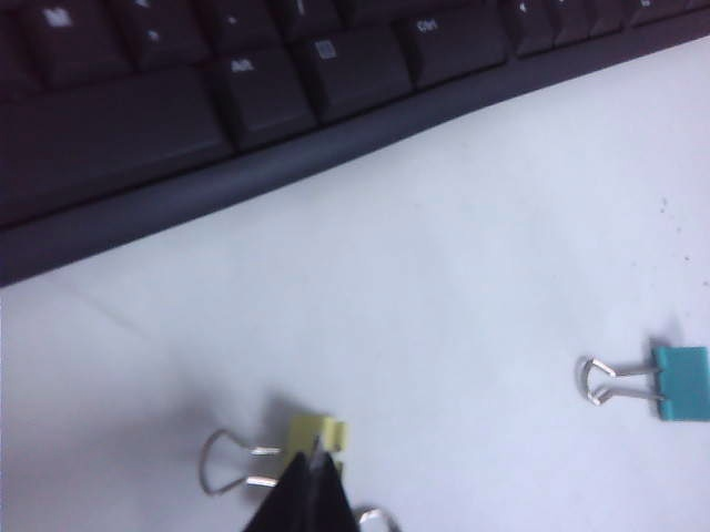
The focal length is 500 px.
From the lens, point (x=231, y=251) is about 129 millimetres away.
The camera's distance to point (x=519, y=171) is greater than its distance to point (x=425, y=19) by 34 millimetres.
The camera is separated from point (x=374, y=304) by 142 millimetres.
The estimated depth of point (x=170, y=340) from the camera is 120 millimetres.
